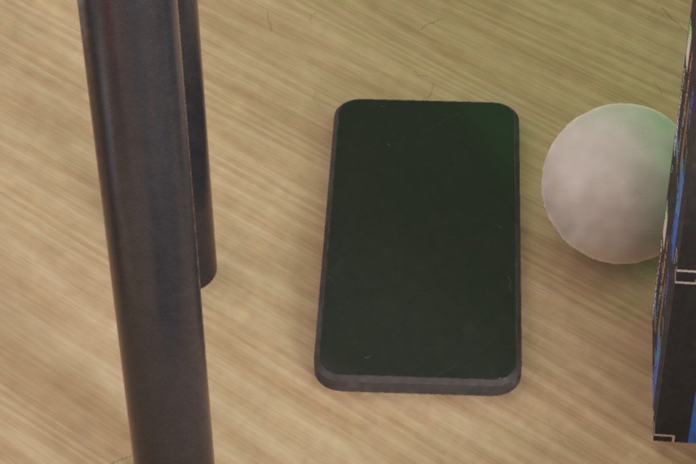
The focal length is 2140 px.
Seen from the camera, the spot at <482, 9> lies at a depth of 87.6 cm.
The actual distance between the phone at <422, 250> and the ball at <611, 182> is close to 7.5 cm.
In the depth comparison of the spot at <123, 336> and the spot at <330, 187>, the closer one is the spot at <123, 336>.
